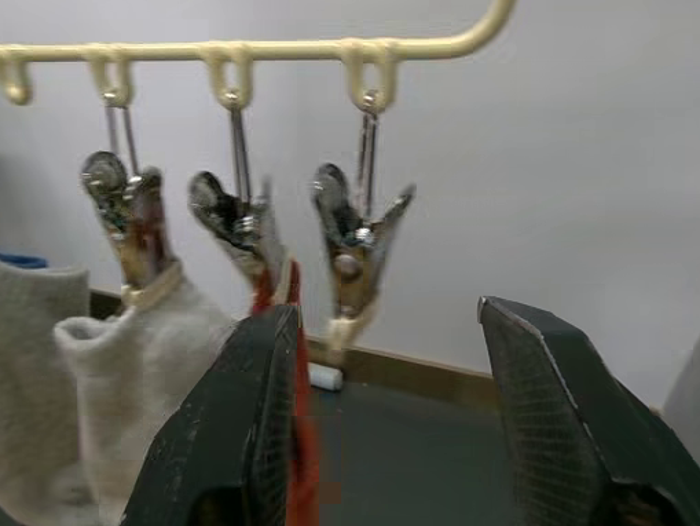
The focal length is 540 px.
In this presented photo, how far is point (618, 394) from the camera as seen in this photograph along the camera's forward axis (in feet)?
0.230

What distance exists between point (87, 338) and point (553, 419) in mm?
184

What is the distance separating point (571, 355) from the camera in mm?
76

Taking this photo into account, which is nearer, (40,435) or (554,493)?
(554,493)

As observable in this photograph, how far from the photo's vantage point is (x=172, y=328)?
0.200 m

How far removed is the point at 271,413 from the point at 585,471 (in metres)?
0.039

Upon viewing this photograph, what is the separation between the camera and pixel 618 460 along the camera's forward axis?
0.062 m

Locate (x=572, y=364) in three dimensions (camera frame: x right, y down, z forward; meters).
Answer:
(0.030, 0.014, 0.074)

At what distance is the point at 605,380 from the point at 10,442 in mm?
250

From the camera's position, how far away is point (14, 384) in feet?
0.761

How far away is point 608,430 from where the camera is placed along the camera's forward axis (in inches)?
2.56

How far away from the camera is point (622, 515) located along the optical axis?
0.201 feet

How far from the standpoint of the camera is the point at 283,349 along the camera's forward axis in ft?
0.276

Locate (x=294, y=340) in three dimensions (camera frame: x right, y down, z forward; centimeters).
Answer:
(-0.9, 1.3, 9.3)

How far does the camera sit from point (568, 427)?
0.225ft

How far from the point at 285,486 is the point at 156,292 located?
0.443 ft

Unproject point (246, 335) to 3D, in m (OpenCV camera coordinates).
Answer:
(-0.016, 0.011, 0.085)

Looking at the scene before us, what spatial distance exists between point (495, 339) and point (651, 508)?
0.135ft
